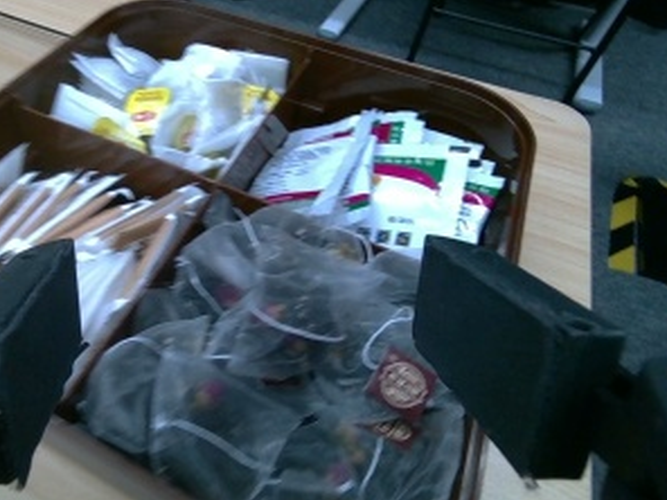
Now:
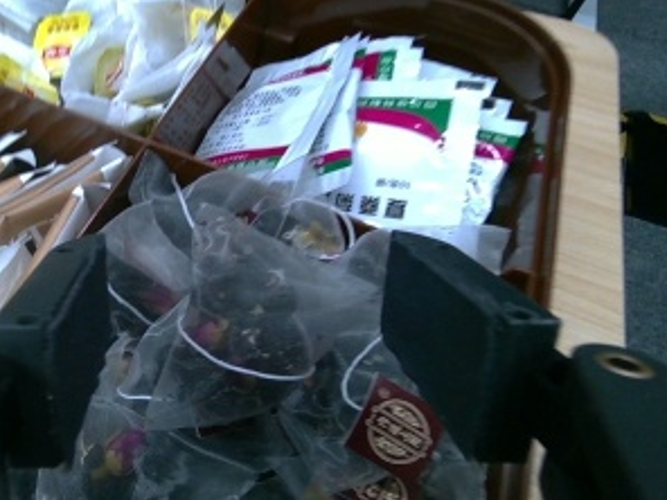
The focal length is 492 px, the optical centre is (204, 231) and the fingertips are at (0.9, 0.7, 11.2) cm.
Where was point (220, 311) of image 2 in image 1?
[278, 298]
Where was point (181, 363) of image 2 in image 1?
[250, 332]
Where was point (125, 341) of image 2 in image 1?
[205, 322]
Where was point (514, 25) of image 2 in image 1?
[494, 105]
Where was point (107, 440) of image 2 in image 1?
[197, 384]
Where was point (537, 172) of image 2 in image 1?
[510, 214]
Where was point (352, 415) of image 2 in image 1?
[370, 373]
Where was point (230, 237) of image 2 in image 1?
[283, 250]
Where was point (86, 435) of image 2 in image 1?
[182, 382]
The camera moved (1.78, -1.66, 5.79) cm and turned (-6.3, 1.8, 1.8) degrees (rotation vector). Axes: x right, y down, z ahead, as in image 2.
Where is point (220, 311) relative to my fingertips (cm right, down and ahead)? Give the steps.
Same point in image 1: (278, 298)
Lens distortion: small
Corrected for the turn = (278, 298) rotated by (6.3, -1.8, -1.8) degrees = (263, 241)
Disparity in y = 241 − 311 = -70 px
Pixels from centre = 241 − 231 = 10 px
Depth = (focal length × move down − pixels from centre × move ahead) / disparity = (492 × (-1.66) − 10 × 5.79) / (-70) = (-816.72 − 57.9) / (-70) = -874.62 / (-70) = 12.5 cm
Right of the camera = (x − centre x) × depth / focal length = (220 − 204) × 12.5 / 492 = 0.4 cm
Down from the camera = (y − centre y) × depth / focal length = (311 − 231) × 12.5 / 492 = 2.0 cm
From the fingertips = (right, down, depth) − fingertips = (0.4, 2.0, 12.5) − (0.9, 0.7, 11.2) = (-0.5, 1.3, 1.3) cm
Would closing now pinch that exact spot? maybe
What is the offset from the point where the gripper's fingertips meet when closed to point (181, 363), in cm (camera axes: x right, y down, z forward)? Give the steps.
Same point in image 1: (250, 332)
Lens distortion: small
Corrected for the turn = (250, 332) rotated by (6.3, -1.8, -1.8) degrees = (236, 275)
Disparity in y = 275 − 363 = -88 px
Pixels from centre = 275 − 231 = 44 px
Depth = (focal length × move down − pixels from centre × move ahead) / disparity = (492 × (-1.66) − 44 × 5.79) / (-88) = (-816.72 − 254.76) / (-88) = -1071.48 / (-88) = 12.2 cm
Right of the camera = (x − centre x) × depth / focal length = (181 − 204) × 12.2 / 492 = -0.6 cm
Down from the camera = (y − centre y) × depth / focal length = (363 − 231) × 12.2 / 492 = 3.3 cm
From the fingertips = (right, down, depth) − fingertips = (-0.6, 3.3, 12.2) − (0.9, 0.7, 11.2) = (-1.5, 2.6, 1.0) cm
Would closing now pinch that exact spot? no
